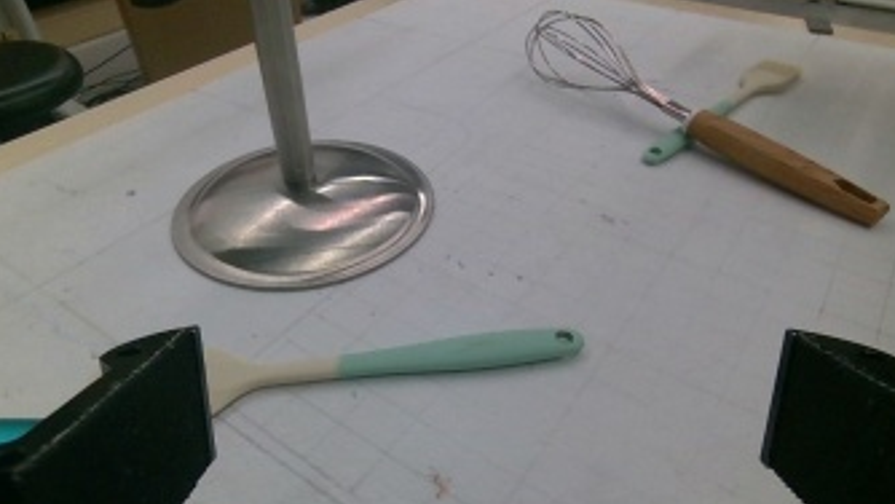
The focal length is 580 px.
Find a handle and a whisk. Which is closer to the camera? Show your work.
Handle: at (789, 170), depth ≈ 33.2 cm
Whisk: at (572, 46), depth ≈ 50.6 cm
Compare the depths: 33.2 < 50.6
Closer: handle
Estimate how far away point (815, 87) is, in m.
0.443
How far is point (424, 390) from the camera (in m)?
0.241
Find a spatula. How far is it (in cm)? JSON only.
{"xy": [480, 352], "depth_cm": 24.7}
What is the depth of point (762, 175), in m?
0.346
